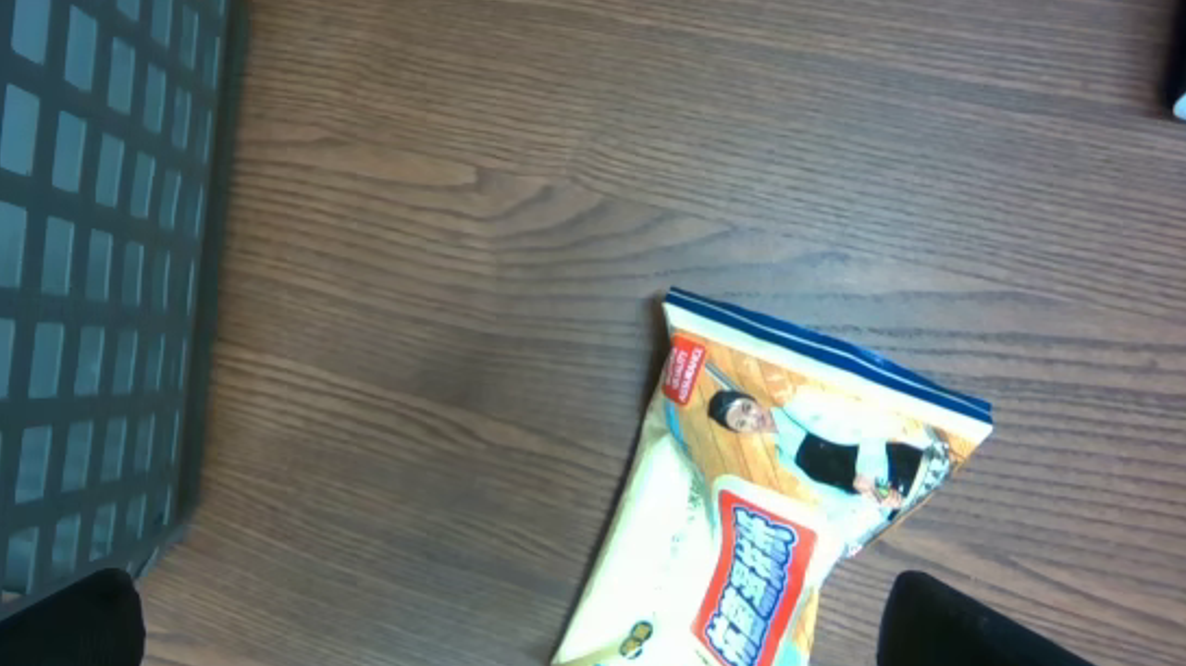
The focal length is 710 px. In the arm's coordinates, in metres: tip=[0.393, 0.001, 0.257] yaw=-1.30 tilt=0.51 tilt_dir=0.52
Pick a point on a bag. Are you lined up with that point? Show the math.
Bag: pixel (804, 438)
Where the gripper would land: (565, 450)
Gap right in the picture ≈ 0.101 m
Gap up in the picture ≈ 0.011 m
Picture right, in the arm's axes = (cos(yaw), sin(yaw)) = (cos(-1.30), sin(-1.30)) = (0.267, -0.964)
Picture up, in the arm's axes = (-sin(yaw), cos(yaw)) = (0.964, 0.267)
Move = gap right * picture right + gap up * picture up = 0.101 * (0.267, -0.964) + 0.011 * (0.964, 0.267) = (0.038, -0.094) m
Target = tip + move = (0.393, 0.001) + (0.038, -0.094) = (0.431, -0.093) m
Distance to move = sqrt(0.038^2 + (-0.094)^2) = 0.101 m
Lined up (within 0.02 m)? 0.101 >= 0.02, so no
